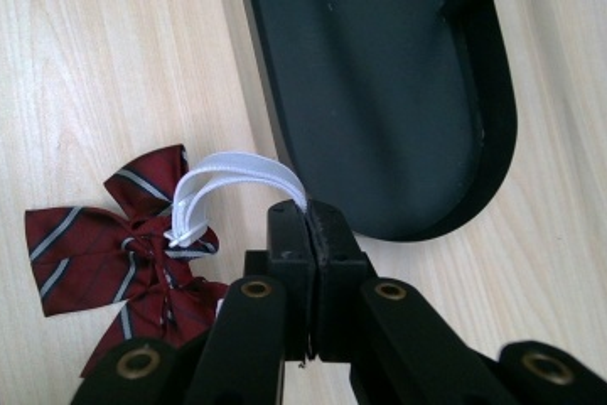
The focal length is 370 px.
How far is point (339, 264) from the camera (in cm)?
7.7
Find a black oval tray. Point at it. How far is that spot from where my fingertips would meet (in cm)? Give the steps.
Where the fingertips would meet: at (293, 223), depth ≈ 11.2 cm
Black oval tray: at (499, 127), depth ≈ 24.6 cm
Ahead = object depth − fingertip depth = 24.6 − 11.2 = 13.4 cm
Right of the fingertips ≈ 15.1 cm
Down from the fingertips ≈ -5.7 cm
Straight-line distance = √(ahead² + right² + down²) = √(13.4² + 15.1² + (-5.7)²) = 21.0 cm
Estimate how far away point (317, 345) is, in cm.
8.1
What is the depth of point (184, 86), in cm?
23.6
